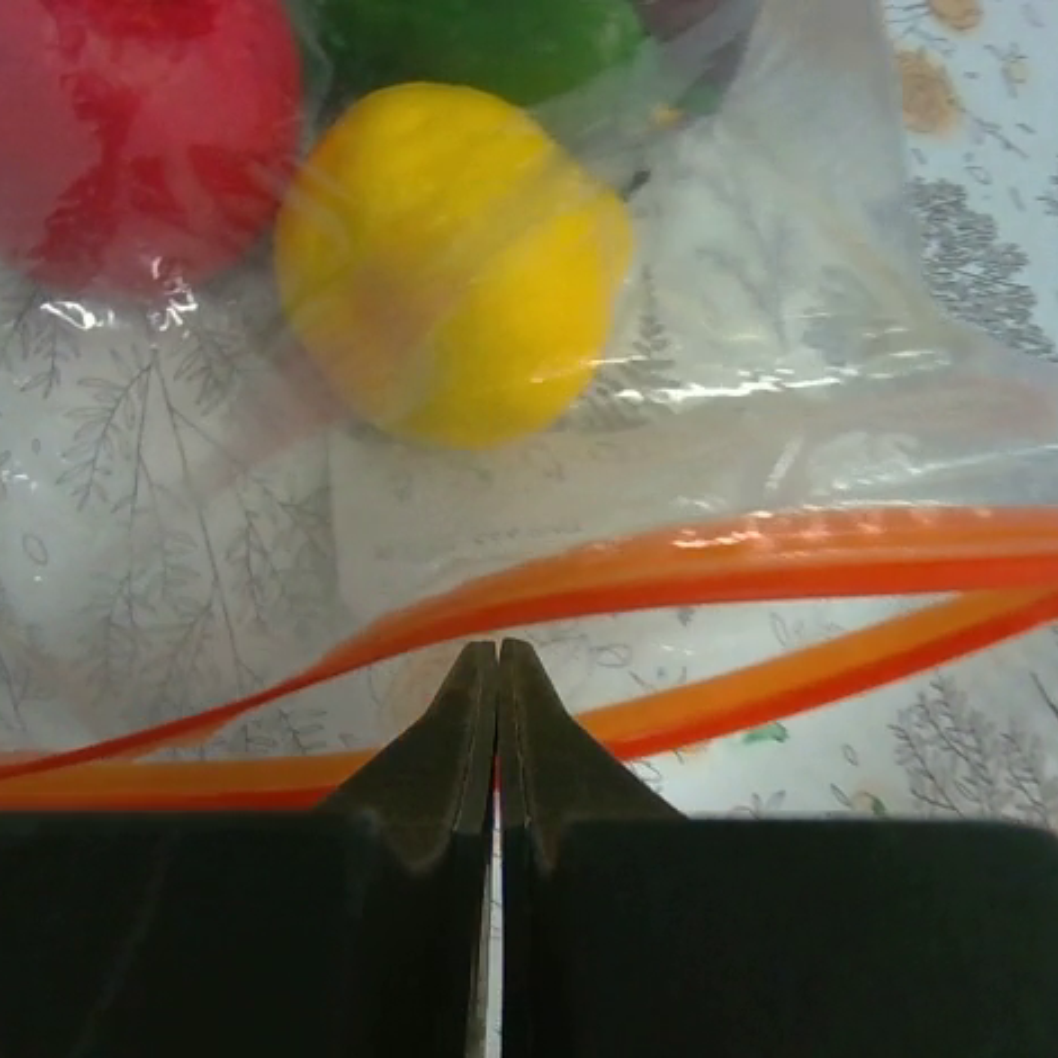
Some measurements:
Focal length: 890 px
To bring the glossy red fake fruit @ column 104, row 140 to the food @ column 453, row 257, is the motion to the right or to the left in the image? right
Vertically in the image, from the glossy red fake fruit @ column 104, row 140 to the bag @ column 449, row 332: up or down? down
Is the food too wide to go between the gripper's fingers at their full opening of 200 mm? True or false? false
I need the bag @ column 449, row 332 at the glossy red fake fruit @ column 104, row 140. Do I move it left or right in the picture? left
